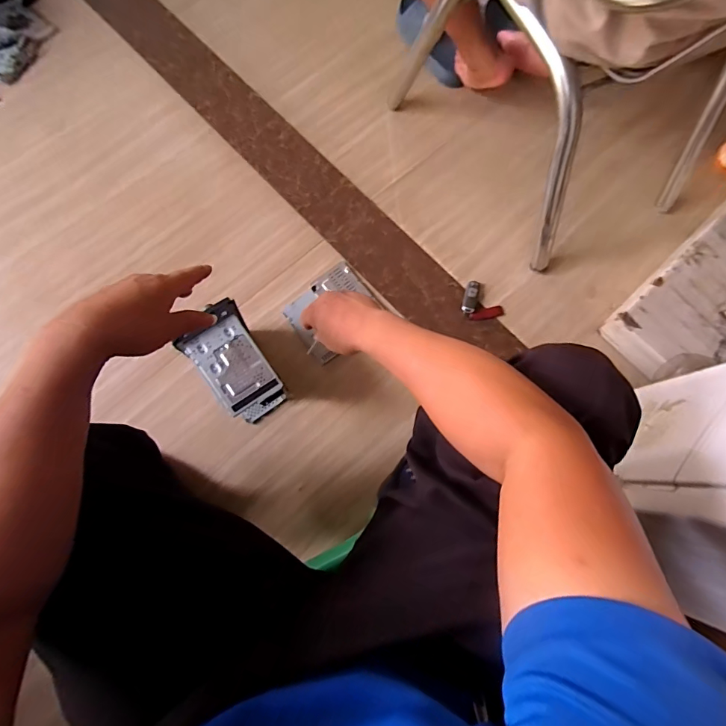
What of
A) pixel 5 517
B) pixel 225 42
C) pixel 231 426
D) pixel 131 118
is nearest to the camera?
pixel 5 517

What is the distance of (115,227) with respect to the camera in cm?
92.9

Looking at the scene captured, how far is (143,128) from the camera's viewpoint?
1.038 m

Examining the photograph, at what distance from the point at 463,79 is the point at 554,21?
0.556 meters

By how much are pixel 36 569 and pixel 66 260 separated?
829mm

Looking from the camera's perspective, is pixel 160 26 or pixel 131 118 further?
pixel 160 26

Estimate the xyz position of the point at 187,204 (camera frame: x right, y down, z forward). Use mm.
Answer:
(-406, -366, 965)

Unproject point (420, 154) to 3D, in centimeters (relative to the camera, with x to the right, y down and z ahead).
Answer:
(15.2, -54.7, 109.9)

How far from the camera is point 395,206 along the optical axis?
1031 mm

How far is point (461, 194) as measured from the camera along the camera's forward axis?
104.5 cm

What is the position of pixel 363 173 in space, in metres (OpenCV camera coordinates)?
(0.001, -0.487, 1.075)

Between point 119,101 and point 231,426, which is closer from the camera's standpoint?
point 231,426

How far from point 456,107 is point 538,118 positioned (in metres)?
0.212

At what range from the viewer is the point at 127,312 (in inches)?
14.56

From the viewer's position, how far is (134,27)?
1.220 metres

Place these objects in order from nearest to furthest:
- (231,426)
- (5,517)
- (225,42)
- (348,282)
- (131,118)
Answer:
(5,517) → (231,426) → (348,282) → (131,118) → (225,42)

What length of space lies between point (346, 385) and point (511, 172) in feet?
2.267

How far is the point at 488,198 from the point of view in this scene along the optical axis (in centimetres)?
103.1

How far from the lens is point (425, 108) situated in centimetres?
111.6

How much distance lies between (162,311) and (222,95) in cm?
98.8

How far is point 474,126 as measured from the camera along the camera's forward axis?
1.108 metres

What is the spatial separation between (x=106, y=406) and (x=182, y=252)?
361 millimetres

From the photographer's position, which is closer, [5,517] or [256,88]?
[5,517]
